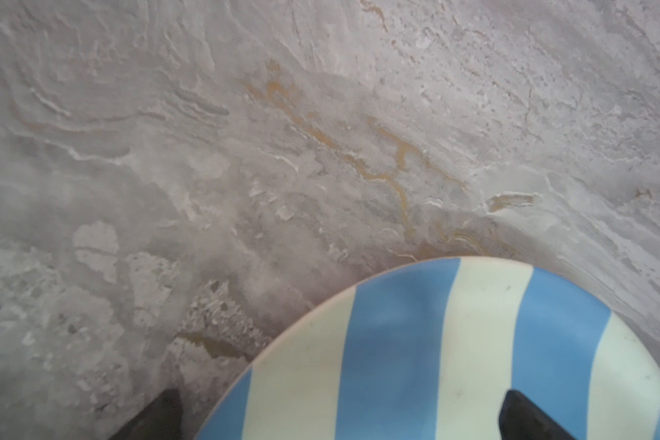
Relative to where the gripper currently aims, the larger blue-striped plate located at (352, 429) lies 4 mm right and 13 mm down.
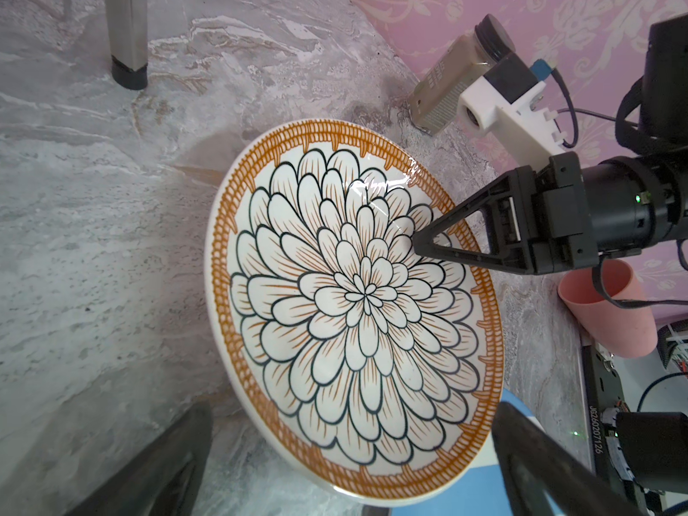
Relative to where the gripper currently aims, the beige bottle located at (477, 50) lies 120 mm right and 124 mm up.
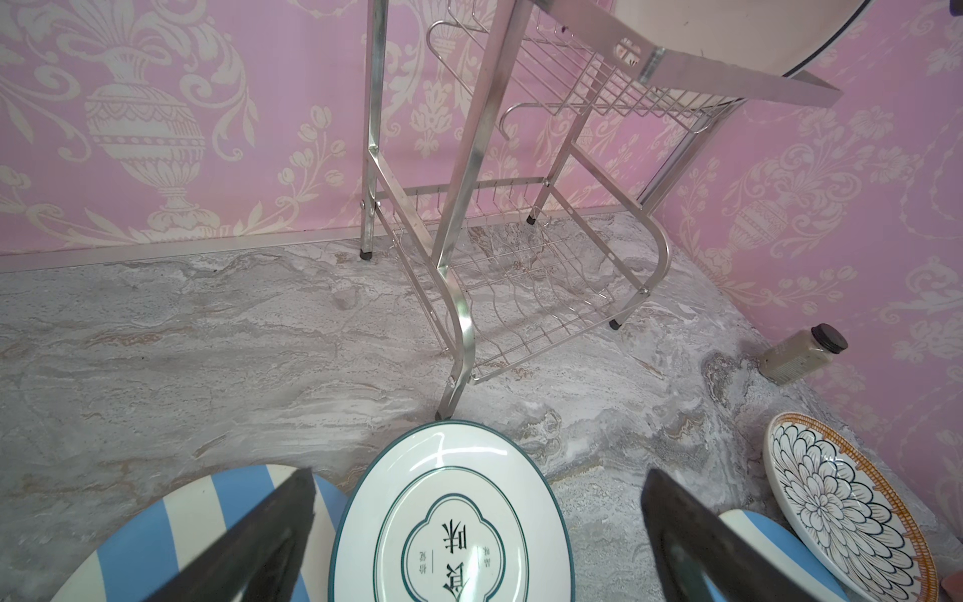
Relative to where the gripper currently aims, the white plate located at (453, 525) lies 20 mm left and 218 mm down.
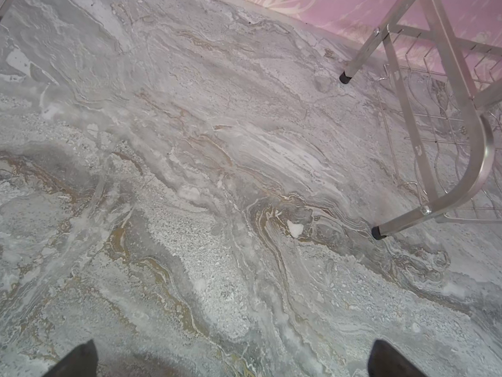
Relative to where the gripper currently aims, the dish rack located at (456, 81) lies 211 mm right and 59 mm up.
